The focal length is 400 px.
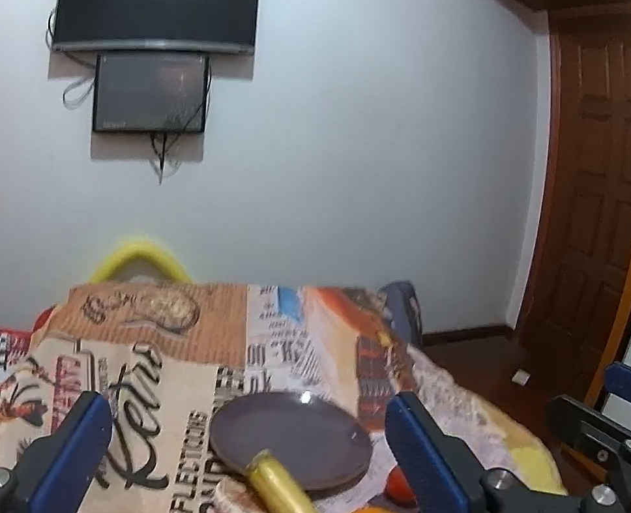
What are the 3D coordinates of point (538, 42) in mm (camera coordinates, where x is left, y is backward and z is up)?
(-1423, -1929, 1314)

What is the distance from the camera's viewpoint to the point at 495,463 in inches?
17.26

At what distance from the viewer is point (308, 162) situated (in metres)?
1.578

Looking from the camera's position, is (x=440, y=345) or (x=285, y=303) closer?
(x=285, y=303)

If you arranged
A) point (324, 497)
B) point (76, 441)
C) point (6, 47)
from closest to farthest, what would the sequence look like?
point (76, 441)
point (324, 497)
point (6, 47)

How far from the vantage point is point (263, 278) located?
1.624m

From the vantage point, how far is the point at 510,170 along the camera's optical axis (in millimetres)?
2051

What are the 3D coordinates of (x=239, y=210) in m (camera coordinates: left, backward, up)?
(0.288, -1.515, 0.177)

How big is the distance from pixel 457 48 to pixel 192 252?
1.599 m

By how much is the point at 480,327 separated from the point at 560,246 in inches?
27.40

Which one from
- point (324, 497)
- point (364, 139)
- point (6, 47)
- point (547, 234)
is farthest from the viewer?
point (547, 234)

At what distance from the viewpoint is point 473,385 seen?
175.3 cm

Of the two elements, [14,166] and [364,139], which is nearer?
[14,166]

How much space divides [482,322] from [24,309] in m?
2.391

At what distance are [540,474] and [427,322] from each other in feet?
5.446

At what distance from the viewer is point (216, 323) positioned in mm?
706

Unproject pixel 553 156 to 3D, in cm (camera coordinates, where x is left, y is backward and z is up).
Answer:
(-140.3, -199.3, 59.3)

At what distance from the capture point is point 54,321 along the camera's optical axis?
1.879ft

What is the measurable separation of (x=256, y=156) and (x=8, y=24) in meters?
1.124

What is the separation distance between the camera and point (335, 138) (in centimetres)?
159.5

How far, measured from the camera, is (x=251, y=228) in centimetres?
155.3

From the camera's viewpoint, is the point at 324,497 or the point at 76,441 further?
the point at 324,497

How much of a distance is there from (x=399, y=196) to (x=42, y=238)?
1505 mm
